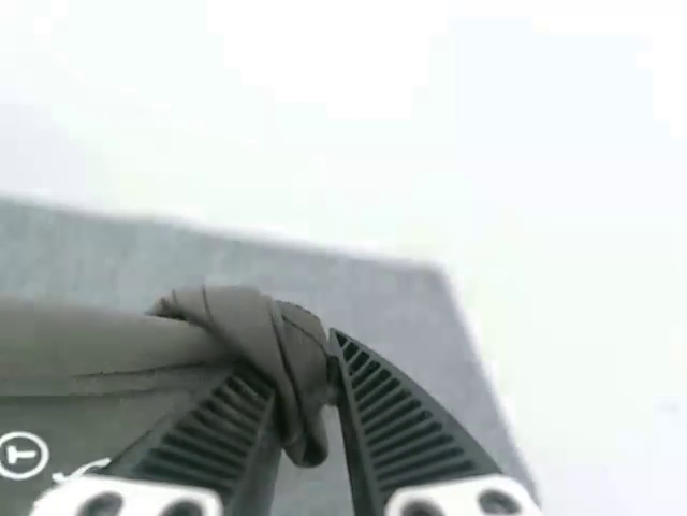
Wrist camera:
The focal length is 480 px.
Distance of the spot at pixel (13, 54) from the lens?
Somewhere near 14.8 inches.

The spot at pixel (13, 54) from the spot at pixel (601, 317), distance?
24.1 inches

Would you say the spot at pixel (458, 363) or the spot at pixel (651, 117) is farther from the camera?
My answer is the spot at pixel (458, 363).

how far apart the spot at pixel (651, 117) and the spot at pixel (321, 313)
Looks like 15.4 inches.

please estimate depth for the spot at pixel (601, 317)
Roughly 21.4 inches.

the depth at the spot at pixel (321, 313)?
Maybe 22.2 inches.

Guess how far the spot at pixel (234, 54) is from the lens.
Approximately 16.5 inches.

